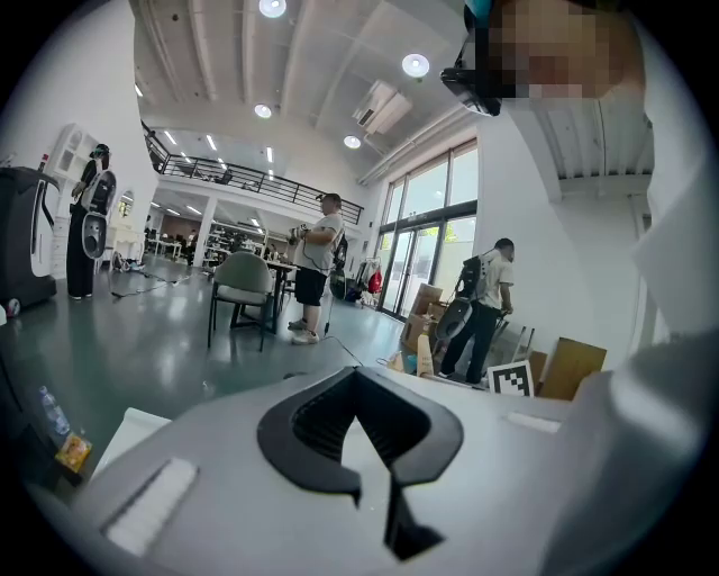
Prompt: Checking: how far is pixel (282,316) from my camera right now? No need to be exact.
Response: 240 cm.

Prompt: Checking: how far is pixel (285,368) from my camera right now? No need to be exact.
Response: 122 cm.

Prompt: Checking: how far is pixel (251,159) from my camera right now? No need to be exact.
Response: 549 cm.

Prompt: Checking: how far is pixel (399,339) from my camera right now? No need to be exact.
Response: 269 cm.

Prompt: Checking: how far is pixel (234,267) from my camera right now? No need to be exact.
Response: 106 cm.

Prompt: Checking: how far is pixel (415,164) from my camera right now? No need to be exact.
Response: 429 cm.

